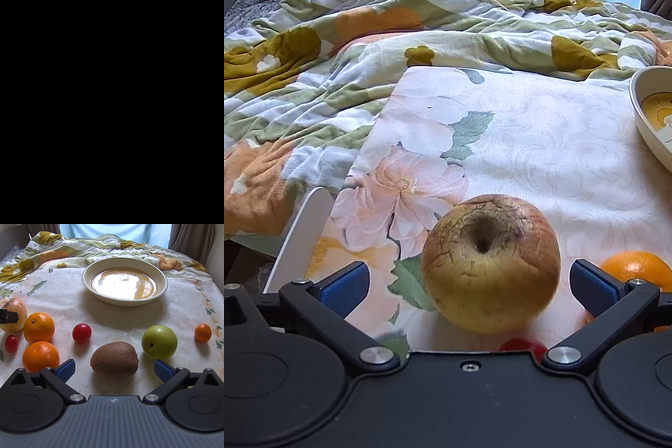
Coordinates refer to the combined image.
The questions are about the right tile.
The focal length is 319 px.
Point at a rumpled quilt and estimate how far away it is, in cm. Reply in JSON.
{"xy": [300, 64], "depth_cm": 70.9}
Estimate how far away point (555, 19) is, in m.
0.874
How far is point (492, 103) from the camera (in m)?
0.297
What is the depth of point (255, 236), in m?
0.518
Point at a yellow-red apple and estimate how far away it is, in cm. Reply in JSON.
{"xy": [491, 264], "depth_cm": 13.7}
